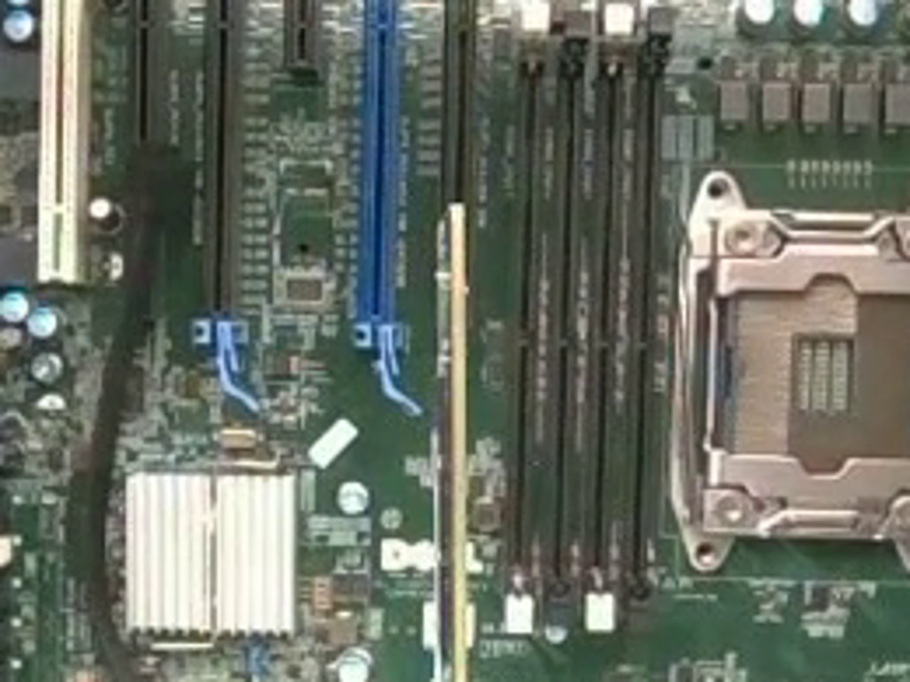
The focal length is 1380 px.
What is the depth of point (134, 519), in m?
0.360
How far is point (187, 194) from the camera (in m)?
0.360
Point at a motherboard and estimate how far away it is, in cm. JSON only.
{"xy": [778, 92], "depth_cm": 34.8}
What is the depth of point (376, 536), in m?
0.365
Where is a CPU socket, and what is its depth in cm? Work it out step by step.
Location: (824, 337)
Edges: (818, 539), (827, 211)
Size in pixels = √((827 - 818)² + (539 - 211)²) = 328 px
True size ≈ 8.4 cm
Depth = focal length · true size / size in pixels = 1380 · 8.4 / 328 = 35.3 cm
